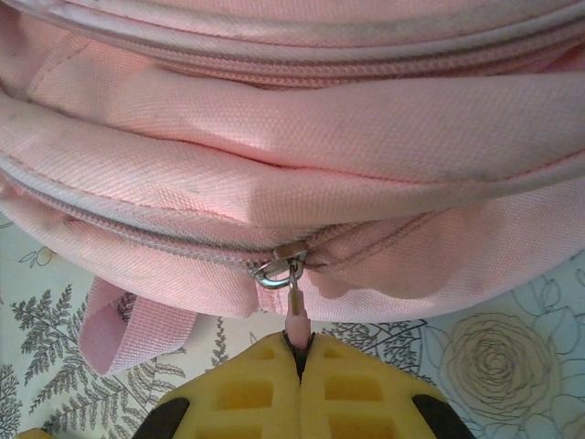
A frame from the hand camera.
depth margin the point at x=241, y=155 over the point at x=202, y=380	2.7cm
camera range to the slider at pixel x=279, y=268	10.1cm
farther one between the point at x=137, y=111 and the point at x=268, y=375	the point at x=137, y=111
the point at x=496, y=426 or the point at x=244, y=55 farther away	the point at x=496, y=426
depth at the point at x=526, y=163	8.6cm
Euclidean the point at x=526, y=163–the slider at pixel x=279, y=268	6.8cm
